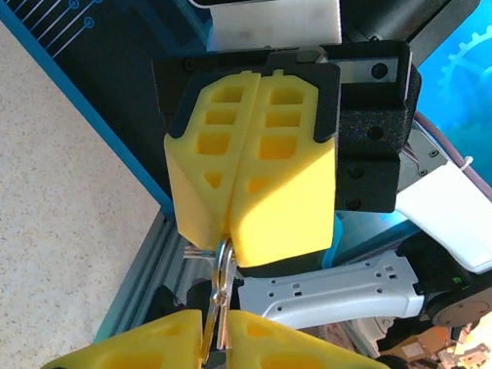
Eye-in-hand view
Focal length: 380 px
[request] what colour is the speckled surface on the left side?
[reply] it's a pale beige.
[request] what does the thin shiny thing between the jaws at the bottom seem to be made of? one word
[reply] metal
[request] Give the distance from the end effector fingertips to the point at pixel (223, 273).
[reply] 1.4 centimetres
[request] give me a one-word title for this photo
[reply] grippers
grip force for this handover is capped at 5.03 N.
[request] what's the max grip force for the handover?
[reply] the grip force is capped at 5.03 N.
